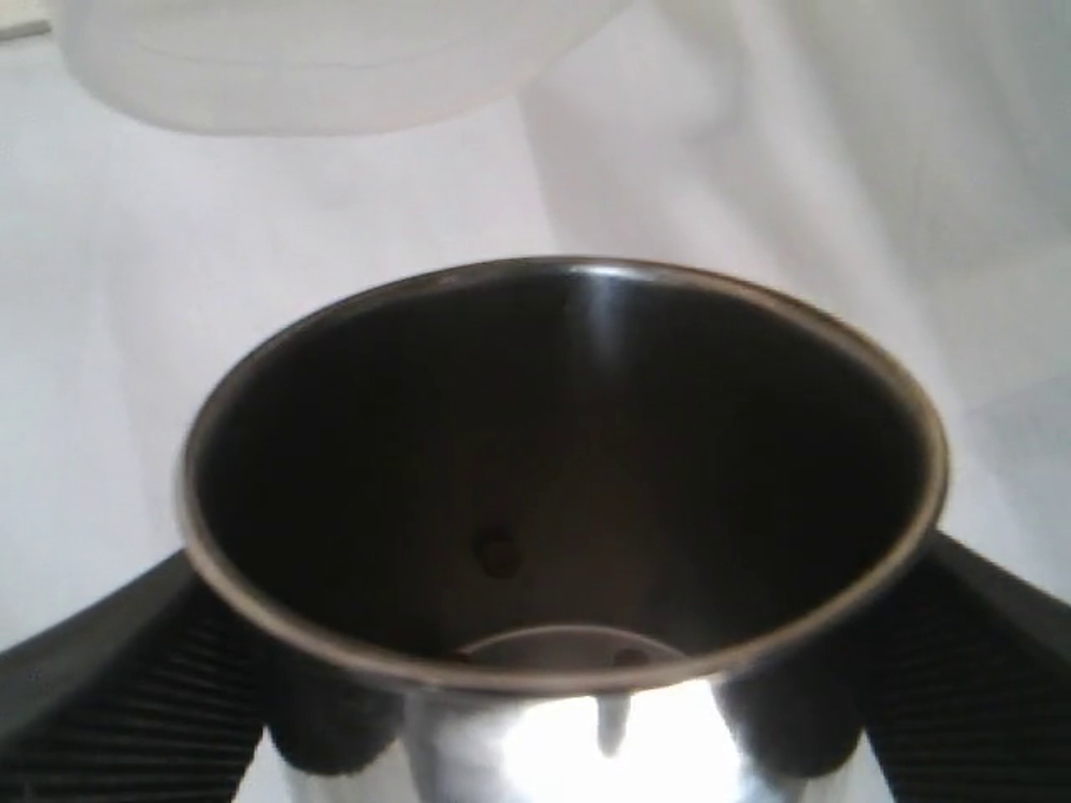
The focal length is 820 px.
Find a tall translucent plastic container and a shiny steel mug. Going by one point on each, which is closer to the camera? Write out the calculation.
Tall translucent plastic container: pixel (191, 66), depth ≈ 37.9 cm
Shiny steel mug: pixel (544, 522), depth ≈ 14.2 cm
Compare the depths: 14.2 < 37.9
Closer: shiny steel mug
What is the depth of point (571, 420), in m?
0.136
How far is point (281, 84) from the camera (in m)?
0.385
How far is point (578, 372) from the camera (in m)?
0.133
